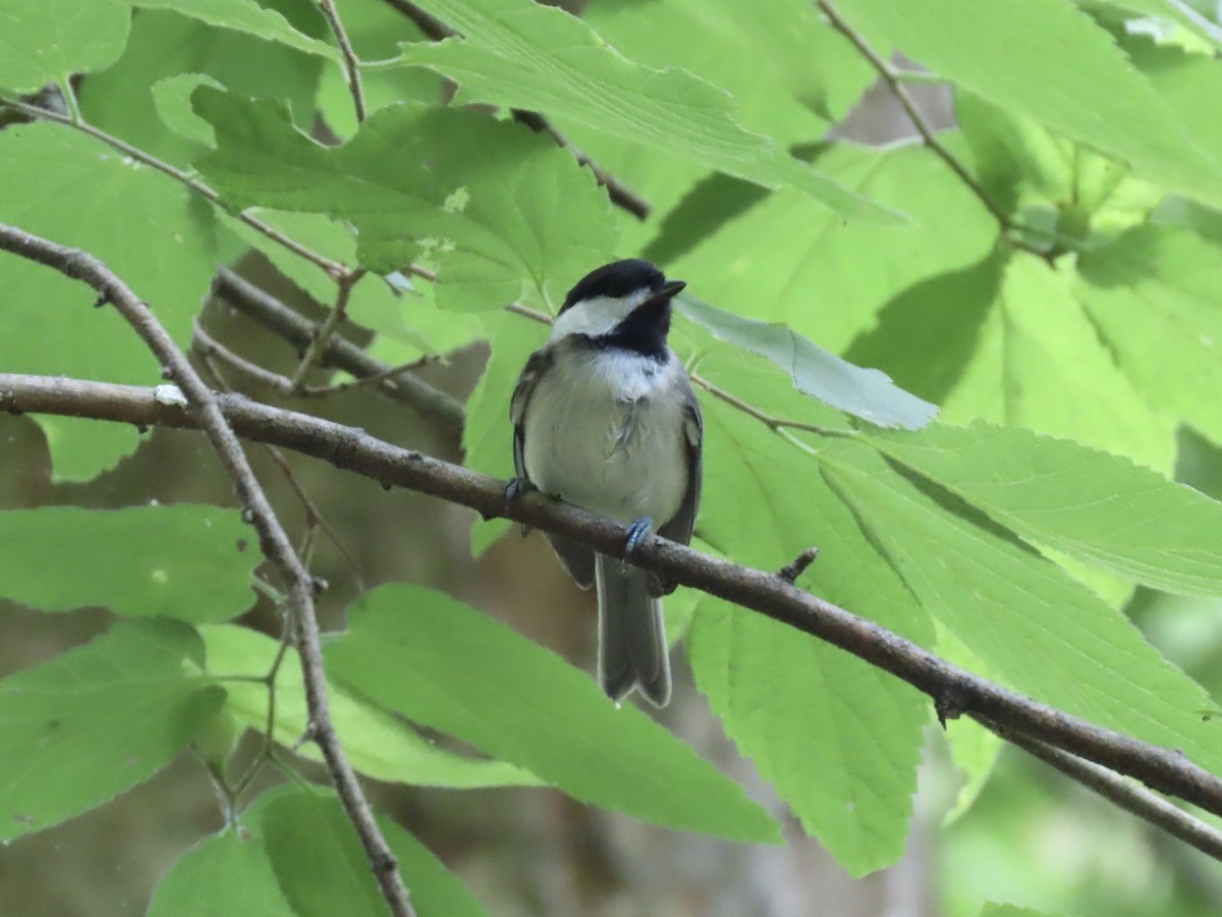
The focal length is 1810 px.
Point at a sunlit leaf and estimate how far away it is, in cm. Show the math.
Location: (532, 710)
Opposite edges: (352, 618), (774, 835)
Size in the image = sqrt((774 - 352)^2 + (835 - 618)^2) = 475 px
True size: about 10.9 cm
Depth = focal length * true size / size in the image = 1810 * 10.9 / 475 = 41.5 cm
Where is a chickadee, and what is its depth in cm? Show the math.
Location: (616, 450)
Opposite edges: (601, 267), (653, 703)
Size in the image = sqrt((653 - 601)^2 + (703 - 267)^2) = 439 px
True size: about 13.2 cm
Depth = focal length * true size / size in the image = 1810 * 13.2 / 439 = 54.4 cm
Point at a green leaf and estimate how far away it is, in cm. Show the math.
Location: (806, 666)
Opposite edges: (746, 387), (872, 868)
Size in the image = sqrt((872 - 746)^2 + (868 - 387)^2) = 497 px
True size: about 11.6 cm
Depth = focal length * true size / size in the image = 1810 * 11.6 / 497 = 42.2 cm
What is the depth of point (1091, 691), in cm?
37.6
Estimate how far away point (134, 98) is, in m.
0.477
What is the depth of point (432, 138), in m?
0.384
